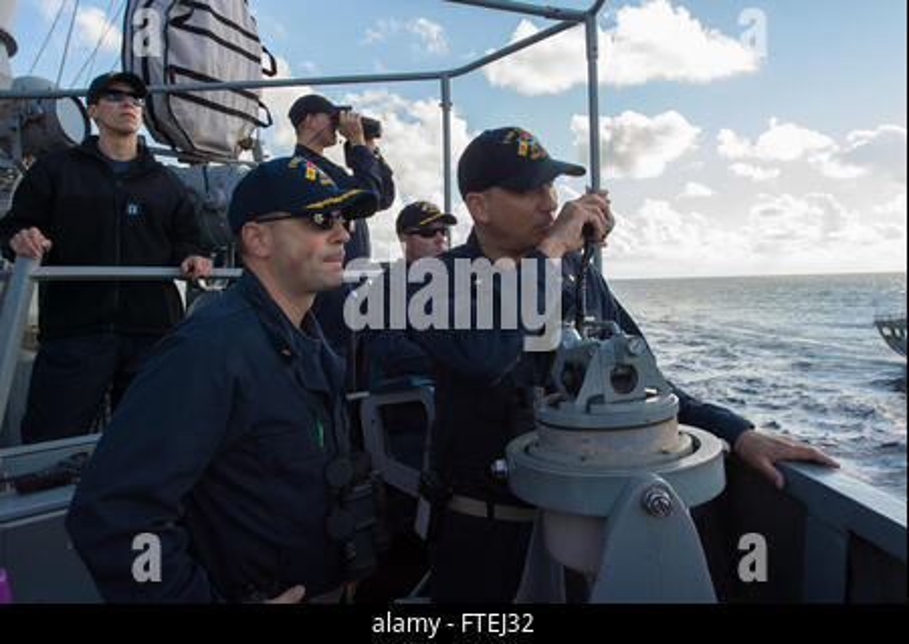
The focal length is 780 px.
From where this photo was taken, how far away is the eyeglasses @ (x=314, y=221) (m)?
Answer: 1.33
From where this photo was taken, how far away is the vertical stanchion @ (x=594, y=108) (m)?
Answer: 1.88
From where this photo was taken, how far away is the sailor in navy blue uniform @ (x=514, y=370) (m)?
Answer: 1.43
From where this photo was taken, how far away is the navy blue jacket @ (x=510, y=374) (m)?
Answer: 1.42
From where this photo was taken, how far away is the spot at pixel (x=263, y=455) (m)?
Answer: 1.16
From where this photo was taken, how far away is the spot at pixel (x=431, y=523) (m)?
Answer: 1.46
